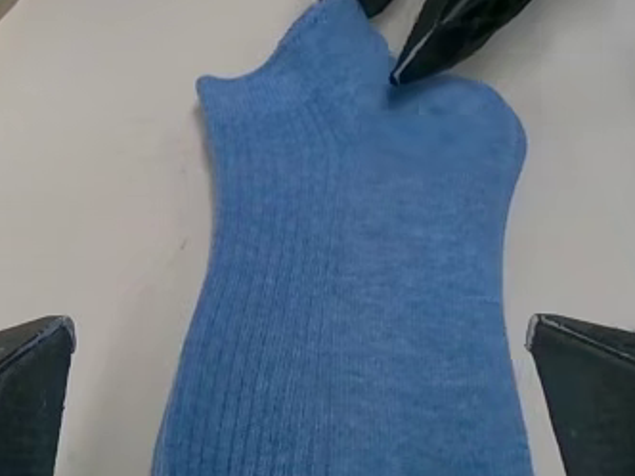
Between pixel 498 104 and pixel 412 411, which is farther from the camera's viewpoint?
pixel 498 104

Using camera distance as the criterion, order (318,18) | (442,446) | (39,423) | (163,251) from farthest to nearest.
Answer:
(318,18) > (163,251) > (442,446) > (39,423)

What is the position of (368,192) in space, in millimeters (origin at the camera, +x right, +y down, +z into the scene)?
(13, -13, 215)

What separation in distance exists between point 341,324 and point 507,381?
0.131 ft

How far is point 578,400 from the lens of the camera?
94mm

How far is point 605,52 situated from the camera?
27.8 centimetres

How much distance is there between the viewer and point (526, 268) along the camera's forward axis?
0.687 feet

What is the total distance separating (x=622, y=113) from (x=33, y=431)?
0.225 meters

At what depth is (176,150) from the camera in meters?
0.238

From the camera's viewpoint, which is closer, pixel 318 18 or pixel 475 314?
pixel 475 314

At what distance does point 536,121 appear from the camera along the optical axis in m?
0.251

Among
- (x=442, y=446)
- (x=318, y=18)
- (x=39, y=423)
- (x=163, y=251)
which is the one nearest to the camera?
(x=39, y=423)

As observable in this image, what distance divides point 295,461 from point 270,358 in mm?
26

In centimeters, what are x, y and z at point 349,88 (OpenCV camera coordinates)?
(0.9, -4.8, 24.8)

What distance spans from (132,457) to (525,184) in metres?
0.138

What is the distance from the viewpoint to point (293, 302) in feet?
0.615

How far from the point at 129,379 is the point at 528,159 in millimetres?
137

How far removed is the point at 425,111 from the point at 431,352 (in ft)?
0.297

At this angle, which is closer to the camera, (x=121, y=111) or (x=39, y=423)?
(x=39, y=423)

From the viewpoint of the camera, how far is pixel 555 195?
0.751ft

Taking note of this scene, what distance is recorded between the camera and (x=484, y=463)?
16.2 centimetres

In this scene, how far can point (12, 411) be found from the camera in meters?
0.074

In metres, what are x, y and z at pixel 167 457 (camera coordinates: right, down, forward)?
(-0.032, 0.047, 0.157)
